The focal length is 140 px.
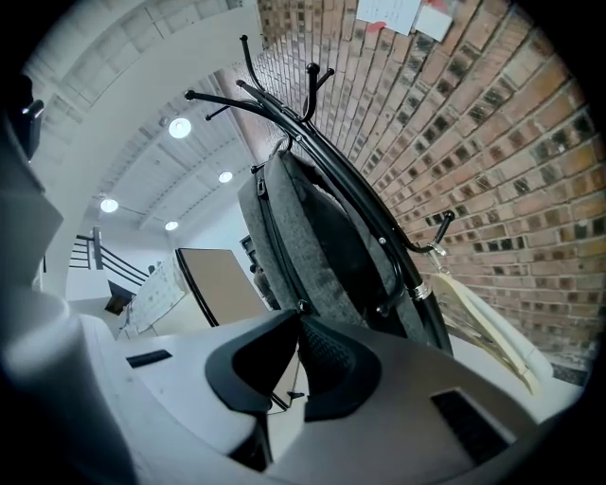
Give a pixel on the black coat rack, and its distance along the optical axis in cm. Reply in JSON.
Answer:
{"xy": [407, 278], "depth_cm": 20.4}

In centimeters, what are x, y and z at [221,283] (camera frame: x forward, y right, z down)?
(124.0, -78.2, 41.8)

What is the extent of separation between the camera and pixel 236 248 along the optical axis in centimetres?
487.9

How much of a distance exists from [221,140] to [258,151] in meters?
1.64

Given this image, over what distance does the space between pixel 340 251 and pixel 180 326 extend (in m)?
1.53

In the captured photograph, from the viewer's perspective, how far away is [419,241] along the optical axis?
2.198 feet

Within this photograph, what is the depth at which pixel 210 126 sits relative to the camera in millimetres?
2871

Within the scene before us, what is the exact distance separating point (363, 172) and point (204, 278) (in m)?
1.47

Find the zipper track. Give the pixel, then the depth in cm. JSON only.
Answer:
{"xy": [273, 242], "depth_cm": 13.1}

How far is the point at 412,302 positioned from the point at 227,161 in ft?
18.46

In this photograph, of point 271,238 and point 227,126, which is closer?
point 271,238

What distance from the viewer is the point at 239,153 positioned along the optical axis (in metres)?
4.24

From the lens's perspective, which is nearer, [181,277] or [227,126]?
[181,277]

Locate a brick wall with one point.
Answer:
(492, 143)

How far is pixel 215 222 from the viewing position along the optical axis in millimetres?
4851

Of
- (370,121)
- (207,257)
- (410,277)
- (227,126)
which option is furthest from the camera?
(227,126)

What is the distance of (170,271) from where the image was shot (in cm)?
93.8

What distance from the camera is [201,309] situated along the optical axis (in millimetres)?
893

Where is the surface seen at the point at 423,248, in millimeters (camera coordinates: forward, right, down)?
(209, 215, 15)

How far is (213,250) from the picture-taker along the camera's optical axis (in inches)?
57.28
